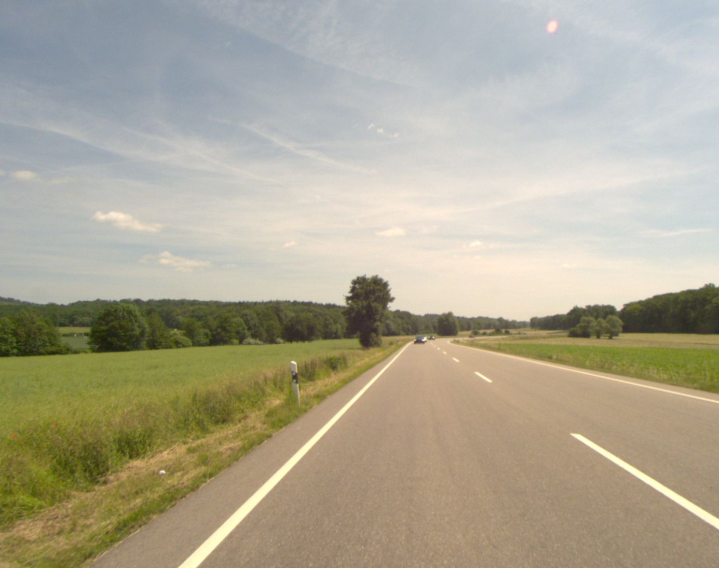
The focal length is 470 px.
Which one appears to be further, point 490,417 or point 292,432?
point 490,417

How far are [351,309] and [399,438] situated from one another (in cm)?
5152

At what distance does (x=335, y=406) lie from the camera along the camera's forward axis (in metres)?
11.1

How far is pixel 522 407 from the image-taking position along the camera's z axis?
9822 millimetres

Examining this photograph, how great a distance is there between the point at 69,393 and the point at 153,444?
8439 millimetres

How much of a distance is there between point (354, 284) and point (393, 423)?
54902mm

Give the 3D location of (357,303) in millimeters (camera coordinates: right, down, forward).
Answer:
(166, 2655, 63395)

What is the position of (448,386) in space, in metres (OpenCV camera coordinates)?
(2.88, 3.20, 14.44)

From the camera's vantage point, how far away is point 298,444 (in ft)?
24.1

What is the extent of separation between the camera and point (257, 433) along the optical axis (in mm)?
8214

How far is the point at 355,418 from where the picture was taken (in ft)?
30.5

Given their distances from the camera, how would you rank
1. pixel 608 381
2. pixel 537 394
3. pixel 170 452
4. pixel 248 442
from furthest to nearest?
1. pixel 608 381
2. pixel 537 394
3. pixel 170 452
4. pixel 248 442

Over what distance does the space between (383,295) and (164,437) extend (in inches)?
2096

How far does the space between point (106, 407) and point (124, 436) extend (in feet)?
12.3

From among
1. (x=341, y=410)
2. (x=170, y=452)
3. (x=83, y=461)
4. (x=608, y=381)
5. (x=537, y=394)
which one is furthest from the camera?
(x=608, y=381)

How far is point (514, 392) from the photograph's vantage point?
40.8ft

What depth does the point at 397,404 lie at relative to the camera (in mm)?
10960

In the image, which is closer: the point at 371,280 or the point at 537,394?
the point at 537,394

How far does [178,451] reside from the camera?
830 centimetres

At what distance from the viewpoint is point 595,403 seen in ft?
32.4

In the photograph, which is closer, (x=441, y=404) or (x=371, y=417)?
(x=371, y=417)

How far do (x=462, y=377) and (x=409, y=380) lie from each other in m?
2.09

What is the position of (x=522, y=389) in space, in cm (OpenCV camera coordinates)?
(473, 301, 1290)
